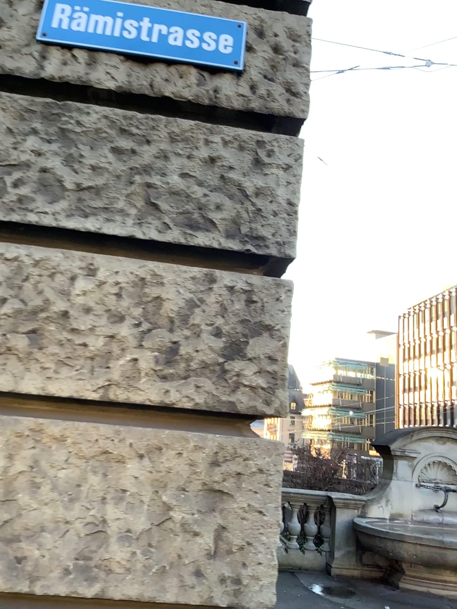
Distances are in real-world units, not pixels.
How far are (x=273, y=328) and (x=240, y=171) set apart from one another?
534 mm

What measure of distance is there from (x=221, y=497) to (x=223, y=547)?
13cm

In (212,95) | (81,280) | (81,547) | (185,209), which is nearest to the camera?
(81,547)

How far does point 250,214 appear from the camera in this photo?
166cm

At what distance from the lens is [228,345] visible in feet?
5.08

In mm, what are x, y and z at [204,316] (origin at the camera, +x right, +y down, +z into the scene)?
(-70, 56, 1562)

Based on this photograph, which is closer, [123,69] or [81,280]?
[81,280]

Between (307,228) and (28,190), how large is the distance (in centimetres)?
90

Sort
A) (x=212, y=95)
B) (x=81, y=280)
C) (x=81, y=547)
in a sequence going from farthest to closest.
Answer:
(x=212, y=95)
(x=81, y=280)
(x=81, y=547)

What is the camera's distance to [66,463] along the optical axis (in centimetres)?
141

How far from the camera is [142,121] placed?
170cm

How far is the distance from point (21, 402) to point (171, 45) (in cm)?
128

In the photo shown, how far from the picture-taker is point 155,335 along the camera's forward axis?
1.52m

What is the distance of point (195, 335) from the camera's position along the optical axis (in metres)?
1.54

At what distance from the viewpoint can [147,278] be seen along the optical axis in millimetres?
1561

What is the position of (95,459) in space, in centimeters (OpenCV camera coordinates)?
(-37, 45, 142)

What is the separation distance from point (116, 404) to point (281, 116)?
1.11m

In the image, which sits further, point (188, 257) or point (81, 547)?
point (188, 257)

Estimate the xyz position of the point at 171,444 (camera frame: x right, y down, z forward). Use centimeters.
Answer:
(-16, 42, 145)

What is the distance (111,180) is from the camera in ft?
5.35

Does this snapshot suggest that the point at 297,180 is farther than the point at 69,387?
Yes

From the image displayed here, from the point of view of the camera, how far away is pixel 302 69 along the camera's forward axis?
1.82m

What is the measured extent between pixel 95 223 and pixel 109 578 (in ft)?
3.30
